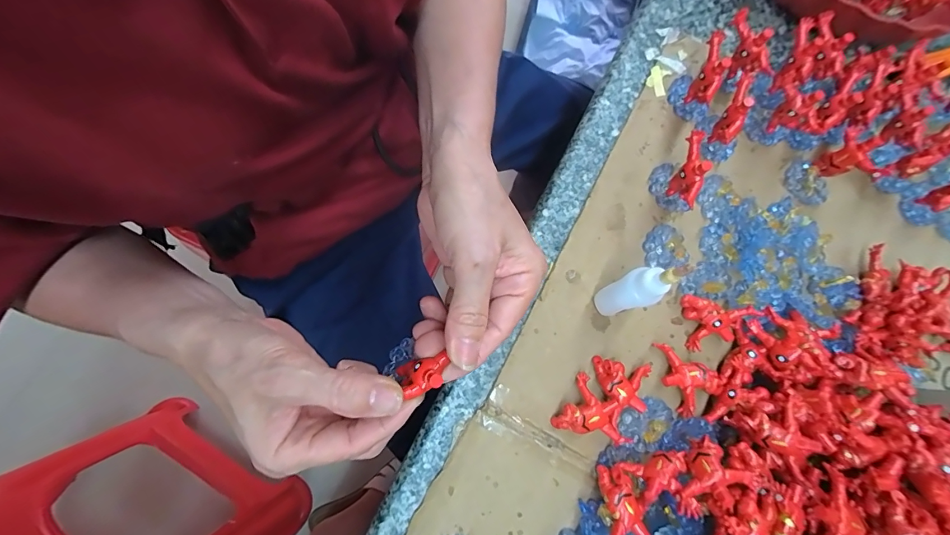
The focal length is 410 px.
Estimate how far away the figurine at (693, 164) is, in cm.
28.7
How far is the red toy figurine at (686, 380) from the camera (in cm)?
27.6
